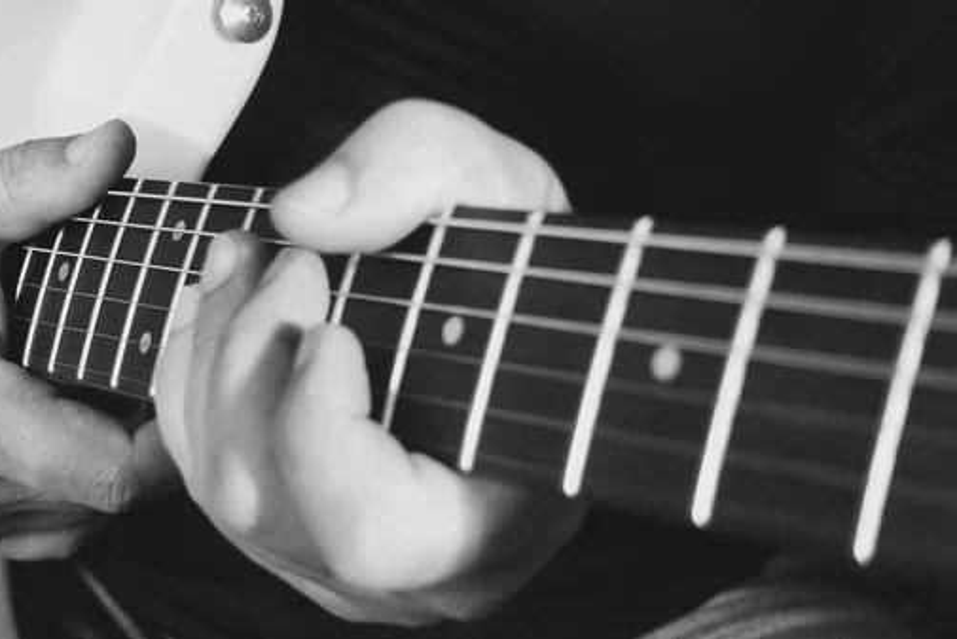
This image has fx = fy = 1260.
farther from camera (the metal fret wire at (x=899, y=404) vs the spot at pixel (x=408, y=529)) = spot at pixel (x=408, y=529)
nearer of the spot at pixel (x=637, y=465) and the spot at pixel (x=347, y=207) = spot at pixel (x=637, y=465)
range to the spot at pixel (x=461, y=201) (mm) = 226
direct distance the spot at pixel (x=408, y=529)–the metal fret wire at (x=899, y=404) (mm) = 78
